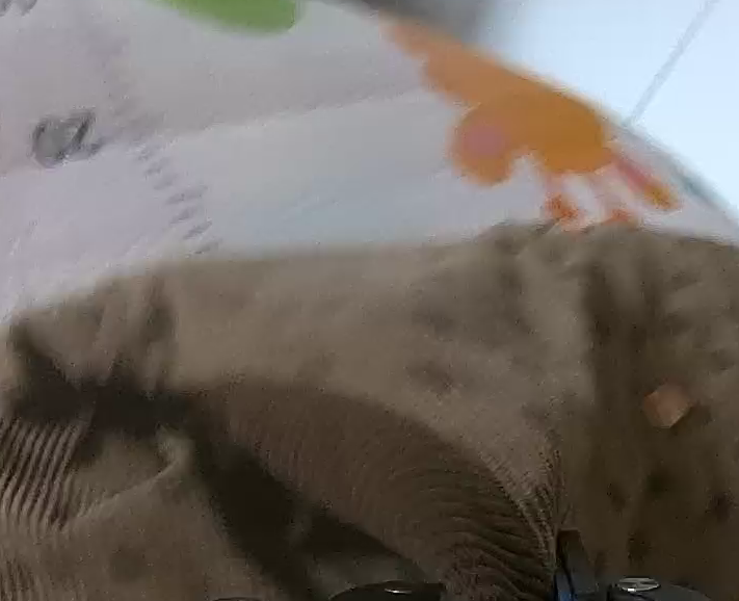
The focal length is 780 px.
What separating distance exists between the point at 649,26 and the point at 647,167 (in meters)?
0.582

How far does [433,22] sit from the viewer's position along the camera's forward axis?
4.919 ft

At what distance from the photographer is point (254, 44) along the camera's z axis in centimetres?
41.2

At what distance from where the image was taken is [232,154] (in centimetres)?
35.6

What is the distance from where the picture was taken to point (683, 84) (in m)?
0.948

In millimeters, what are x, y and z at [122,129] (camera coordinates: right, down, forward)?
(-112, -77, 335)

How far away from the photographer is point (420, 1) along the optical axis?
155.3 centimetres

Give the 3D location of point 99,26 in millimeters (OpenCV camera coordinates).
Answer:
(-141, -138, 365)

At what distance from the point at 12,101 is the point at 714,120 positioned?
2.754 feet

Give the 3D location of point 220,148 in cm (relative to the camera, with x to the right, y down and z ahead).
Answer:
(-7.0, -7.0, 35.5)

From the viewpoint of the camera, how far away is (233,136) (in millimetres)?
364

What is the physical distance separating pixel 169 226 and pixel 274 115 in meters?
0.101

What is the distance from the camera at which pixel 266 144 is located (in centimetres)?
37.1

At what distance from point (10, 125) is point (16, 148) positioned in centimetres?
1.3

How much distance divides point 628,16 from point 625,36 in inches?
1.25

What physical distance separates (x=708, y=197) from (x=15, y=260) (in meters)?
0.486

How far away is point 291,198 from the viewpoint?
0.352 m

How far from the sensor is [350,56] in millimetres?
444
